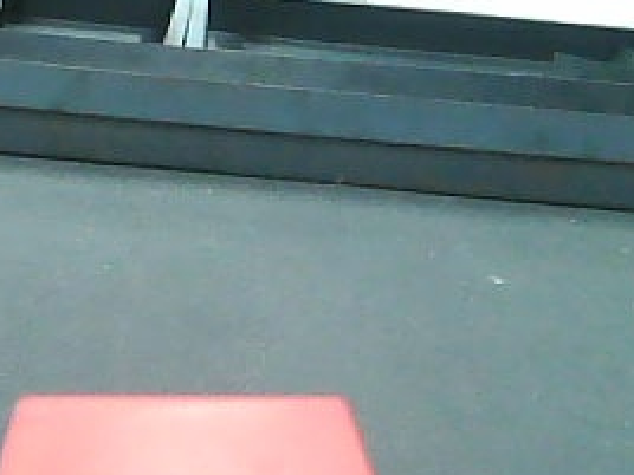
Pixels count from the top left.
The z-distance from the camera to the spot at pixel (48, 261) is 772 millimeters.
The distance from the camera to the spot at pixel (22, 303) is 706 millimeters.
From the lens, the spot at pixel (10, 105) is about 950 millimeters away.
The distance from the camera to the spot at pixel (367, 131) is 978 millimeters.
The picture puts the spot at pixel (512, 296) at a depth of 813 millimeters.
